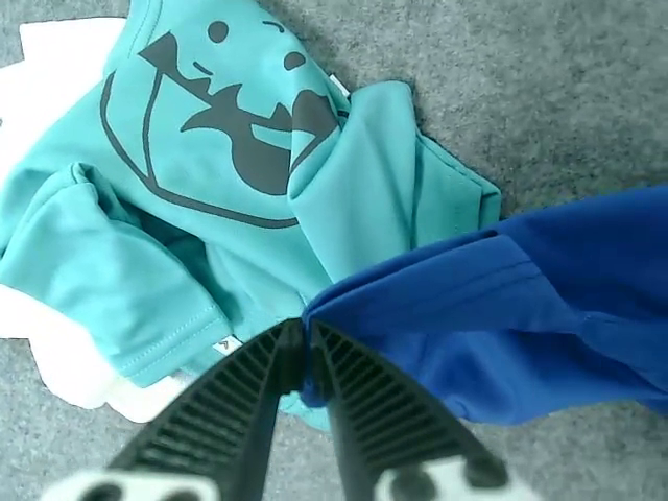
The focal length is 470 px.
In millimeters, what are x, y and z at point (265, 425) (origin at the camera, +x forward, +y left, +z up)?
(100, 14, -37)

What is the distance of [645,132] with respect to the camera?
0.683 feet

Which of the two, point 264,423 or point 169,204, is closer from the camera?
point 264,423

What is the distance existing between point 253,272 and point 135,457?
0.132 metres

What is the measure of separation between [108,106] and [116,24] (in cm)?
7.5

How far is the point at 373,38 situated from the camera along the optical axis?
23.1 centimetres

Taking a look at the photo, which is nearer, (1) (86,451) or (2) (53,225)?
(2) (53,225)

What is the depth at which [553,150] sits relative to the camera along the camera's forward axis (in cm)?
21.5

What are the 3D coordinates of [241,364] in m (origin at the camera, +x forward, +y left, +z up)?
(0.107, 0.021, -0.026)

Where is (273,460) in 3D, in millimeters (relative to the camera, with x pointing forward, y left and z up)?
(247, 31, -109)

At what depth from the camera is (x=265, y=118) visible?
210mm

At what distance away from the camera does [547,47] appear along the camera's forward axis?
0.215 m

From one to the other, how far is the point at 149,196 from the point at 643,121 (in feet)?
0.708

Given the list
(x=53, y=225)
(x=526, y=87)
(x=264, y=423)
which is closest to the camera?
(x=264, y=423)

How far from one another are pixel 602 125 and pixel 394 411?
0.598 feet

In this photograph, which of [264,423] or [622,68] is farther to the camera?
[622,68]

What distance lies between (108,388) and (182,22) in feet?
0.579

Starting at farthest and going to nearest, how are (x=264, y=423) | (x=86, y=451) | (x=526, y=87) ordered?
(x=86, y=451), (x=526, y=87), (x=264, y=423)

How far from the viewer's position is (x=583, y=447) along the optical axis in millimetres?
216

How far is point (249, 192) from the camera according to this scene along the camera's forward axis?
0.206 metres

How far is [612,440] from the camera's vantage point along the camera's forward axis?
0.702 feet

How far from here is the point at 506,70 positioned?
0.218 meters

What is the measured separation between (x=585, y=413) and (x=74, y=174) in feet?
0.784
